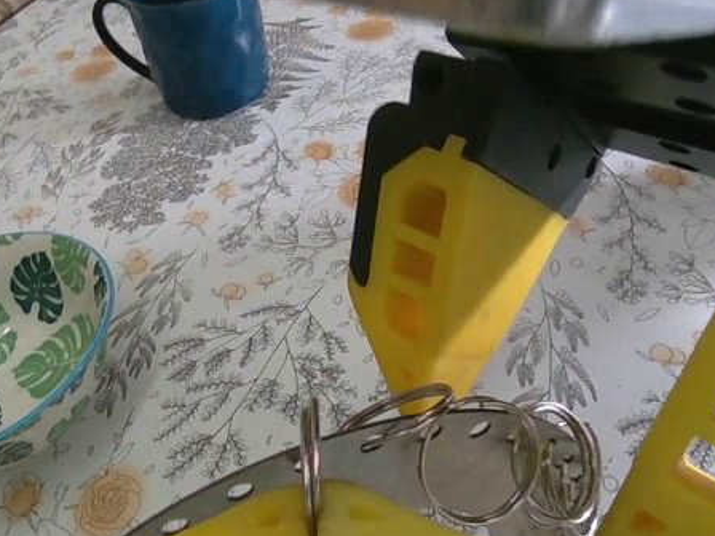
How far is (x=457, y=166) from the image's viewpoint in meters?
0.115

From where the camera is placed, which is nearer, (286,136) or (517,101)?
(517,101)

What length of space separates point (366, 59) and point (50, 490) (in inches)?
14.87

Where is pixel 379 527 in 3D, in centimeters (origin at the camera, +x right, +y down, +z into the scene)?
(0.3, 3.2, 7.6)

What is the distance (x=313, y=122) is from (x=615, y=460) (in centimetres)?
28.8

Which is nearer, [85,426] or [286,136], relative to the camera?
[85,426]

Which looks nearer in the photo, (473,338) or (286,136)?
(473,338)

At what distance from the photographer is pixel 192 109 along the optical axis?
1.447ft

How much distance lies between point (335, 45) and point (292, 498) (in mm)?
479

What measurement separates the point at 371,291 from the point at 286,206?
24.1 cm

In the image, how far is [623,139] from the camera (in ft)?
0.456

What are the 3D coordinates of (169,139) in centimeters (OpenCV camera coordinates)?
(-13.2, -9.1, 43.1)

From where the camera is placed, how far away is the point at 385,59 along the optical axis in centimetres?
48.7

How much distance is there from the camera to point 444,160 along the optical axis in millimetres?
117

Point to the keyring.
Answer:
[312, 460]

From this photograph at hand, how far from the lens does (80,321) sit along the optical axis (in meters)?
0.282

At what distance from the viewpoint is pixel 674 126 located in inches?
5.01

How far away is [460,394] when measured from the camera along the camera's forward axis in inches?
5.67
